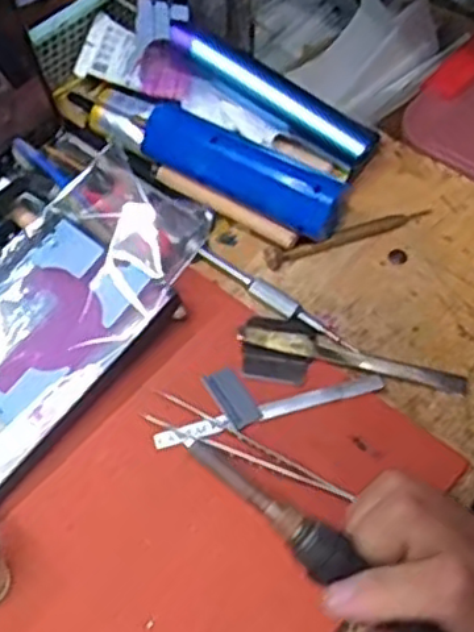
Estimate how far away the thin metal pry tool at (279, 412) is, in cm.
44.9
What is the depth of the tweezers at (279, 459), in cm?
43.3
